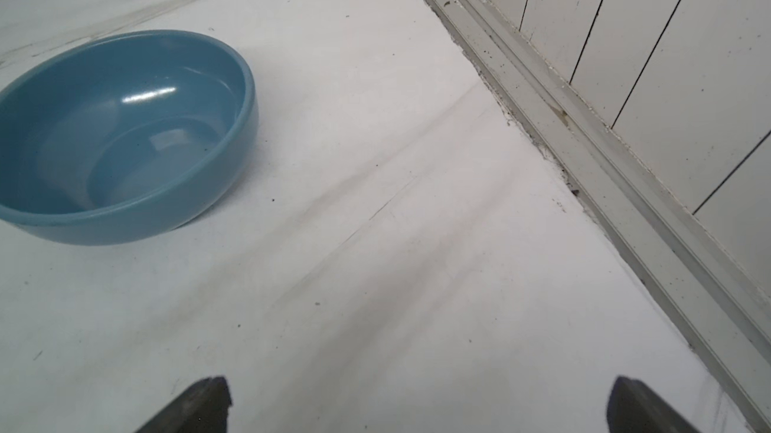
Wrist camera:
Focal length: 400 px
How far forward must the end effector still travel before its fingertips come level with the blue bowl at column 110, row 136? Reply in plain English. 13.9cm or so.
To get the tool pointing straight at the blue bowl at column 110, row 136, which way do I go and by how much? Reply in plain English. Move 17.1cm left and 0.8cm up to align with the blue bowl at column 110, row 136.
